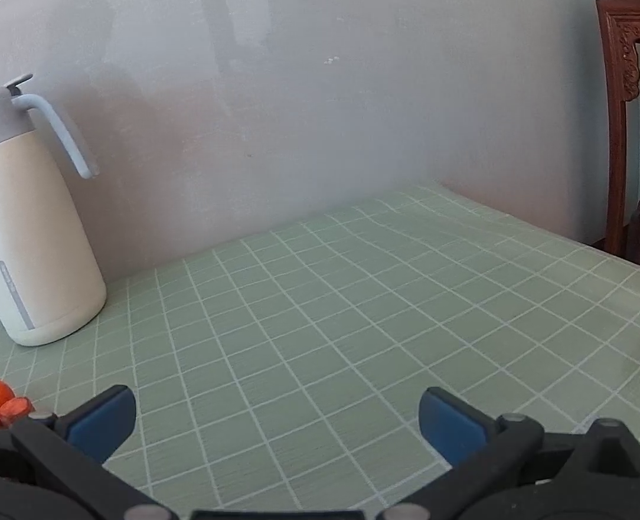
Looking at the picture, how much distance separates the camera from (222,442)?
0.777 feet

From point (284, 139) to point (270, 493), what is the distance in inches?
17.32

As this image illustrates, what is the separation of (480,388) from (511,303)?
9.7 cm

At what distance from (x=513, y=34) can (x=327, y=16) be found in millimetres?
355

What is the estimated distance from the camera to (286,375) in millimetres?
287

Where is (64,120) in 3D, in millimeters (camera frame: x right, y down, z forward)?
(-234, -135, 346)

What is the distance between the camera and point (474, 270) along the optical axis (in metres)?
0.366

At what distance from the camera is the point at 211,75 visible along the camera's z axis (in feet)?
1.591

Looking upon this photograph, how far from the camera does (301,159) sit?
0.560 metres

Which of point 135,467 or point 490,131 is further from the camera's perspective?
point 490,131

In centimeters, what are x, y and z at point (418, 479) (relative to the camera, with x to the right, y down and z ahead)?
(5.0, 10.5, 19.1)

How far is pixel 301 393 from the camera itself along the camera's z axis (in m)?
0.268

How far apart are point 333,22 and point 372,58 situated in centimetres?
7.3

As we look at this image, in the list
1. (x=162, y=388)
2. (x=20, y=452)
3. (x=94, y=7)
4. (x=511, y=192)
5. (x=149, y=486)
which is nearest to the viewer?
(x=20, y=452)

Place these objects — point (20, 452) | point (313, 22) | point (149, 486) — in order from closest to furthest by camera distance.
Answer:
point (20, 452) → point (149, 486) → point (313, 22)

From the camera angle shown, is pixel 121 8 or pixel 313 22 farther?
pixel 313 22

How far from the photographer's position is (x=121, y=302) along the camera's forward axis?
434 mm

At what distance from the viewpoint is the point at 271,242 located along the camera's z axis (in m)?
0.500

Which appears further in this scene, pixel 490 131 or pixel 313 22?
pixel 490 131

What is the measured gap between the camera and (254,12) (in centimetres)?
47.9

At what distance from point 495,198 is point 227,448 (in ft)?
2.082

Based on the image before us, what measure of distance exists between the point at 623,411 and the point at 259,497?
20.3 cm

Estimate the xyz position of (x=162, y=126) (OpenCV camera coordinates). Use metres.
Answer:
(-0.182, -0.160, 0.480)
